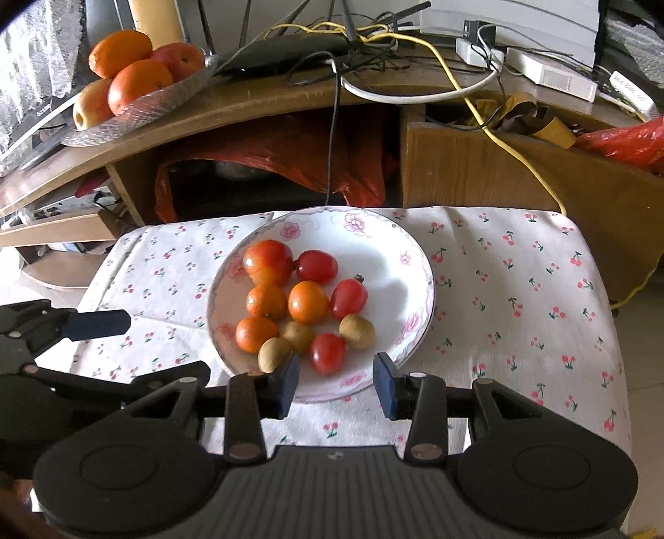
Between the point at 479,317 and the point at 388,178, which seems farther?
the point at 388,178

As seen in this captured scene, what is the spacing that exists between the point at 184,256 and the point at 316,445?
252 millimetres

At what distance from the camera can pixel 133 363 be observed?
25.0 cm

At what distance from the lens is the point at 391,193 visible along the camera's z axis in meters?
0.441

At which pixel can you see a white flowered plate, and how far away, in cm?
(374, 224), 26.7 cm

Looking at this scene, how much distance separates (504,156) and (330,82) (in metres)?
0.185

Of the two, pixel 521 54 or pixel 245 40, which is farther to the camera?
pixel 245 40

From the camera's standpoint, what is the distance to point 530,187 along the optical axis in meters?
0.259

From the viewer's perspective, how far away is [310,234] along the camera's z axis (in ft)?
0.942

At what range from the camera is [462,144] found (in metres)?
0.248

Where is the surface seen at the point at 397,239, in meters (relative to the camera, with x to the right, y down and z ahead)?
(0.052, -0.041, 0.254)

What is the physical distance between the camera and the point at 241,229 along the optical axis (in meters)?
0.330

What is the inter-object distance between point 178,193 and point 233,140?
0.121 m

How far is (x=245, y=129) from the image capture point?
38.4 cm

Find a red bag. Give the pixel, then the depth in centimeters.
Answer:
[291,162], 37.1 centimeters

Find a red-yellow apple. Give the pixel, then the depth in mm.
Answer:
(268,261), 241 mm

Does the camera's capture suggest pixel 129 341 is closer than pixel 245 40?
Yes

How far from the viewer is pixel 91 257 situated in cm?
58.1

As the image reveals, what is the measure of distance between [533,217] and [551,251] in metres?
0.044

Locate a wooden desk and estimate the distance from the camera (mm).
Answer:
[291,104], 265 mm

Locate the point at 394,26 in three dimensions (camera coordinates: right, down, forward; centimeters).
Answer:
(8.6, -38.1, 32.2)
